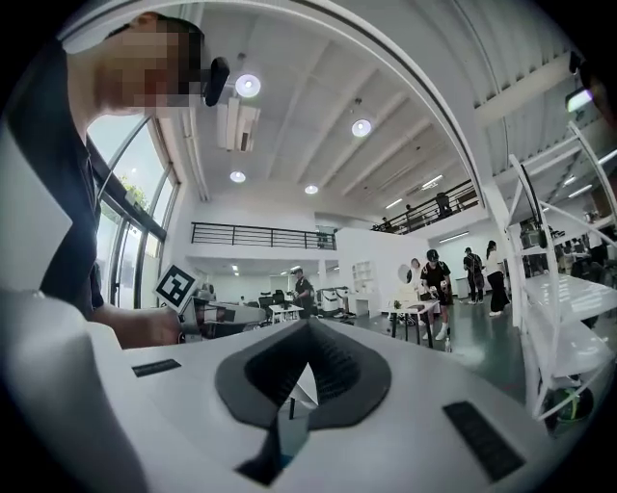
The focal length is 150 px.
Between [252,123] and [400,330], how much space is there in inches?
237.70

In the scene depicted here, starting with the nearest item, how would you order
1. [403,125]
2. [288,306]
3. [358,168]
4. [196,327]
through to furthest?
[196,327], [288,306], [403,125], [358,168]

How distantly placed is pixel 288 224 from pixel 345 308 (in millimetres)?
4096

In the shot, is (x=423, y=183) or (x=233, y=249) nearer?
(x=233, y=249)

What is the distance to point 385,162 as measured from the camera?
17.875ft

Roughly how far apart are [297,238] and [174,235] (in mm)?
4437

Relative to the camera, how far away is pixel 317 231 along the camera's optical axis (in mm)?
7064

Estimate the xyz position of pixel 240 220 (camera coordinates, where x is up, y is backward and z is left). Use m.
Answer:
(1.117, -5.389, 2.728)

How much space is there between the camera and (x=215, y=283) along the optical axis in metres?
7.389

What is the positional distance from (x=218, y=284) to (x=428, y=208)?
10.912 m

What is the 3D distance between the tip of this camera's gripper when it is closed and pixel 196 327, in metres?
0.191

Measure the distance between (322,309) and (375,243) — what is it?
3027 mm

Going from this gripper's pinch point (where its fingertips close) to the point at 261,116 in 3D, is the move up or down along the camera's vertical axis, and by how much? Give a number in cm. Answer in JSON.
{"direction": "up", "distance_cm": 408.4}

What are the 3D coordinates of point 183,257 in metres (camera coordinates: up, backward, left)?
(-0.309, -3.933, 4.162)

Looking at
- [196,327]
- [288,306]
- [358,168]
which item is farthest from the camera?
[358,168]

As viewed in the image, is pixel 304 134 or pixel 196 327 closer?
pixel 196 327

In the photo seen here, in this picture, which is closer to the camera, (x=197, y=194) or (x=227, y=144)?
(x=227, y=144)

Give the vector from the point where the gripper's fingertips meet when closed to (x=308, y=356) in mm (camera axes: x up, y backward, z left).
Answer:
(-32, 8, -7)

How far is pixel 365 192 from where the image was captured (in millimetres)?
7540

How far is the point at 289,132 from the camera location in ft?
13.865

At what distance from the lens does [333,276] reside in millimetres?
7616

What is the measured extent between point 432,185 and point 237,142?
8.871m

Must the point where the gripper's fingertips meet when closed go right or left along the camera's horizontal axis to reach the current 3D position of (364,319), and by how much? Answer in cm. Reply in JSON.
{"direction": "right", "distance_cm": 172.6}

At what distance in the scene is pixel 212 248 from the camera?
4.573 metres

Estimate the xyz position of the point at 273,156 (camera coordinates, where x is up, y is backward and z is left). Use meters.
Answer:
(3.491, -4.912, 1.376)

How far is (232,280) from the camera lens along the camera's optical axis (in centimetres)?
787.9

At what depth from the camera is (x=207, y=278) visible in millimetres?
7266
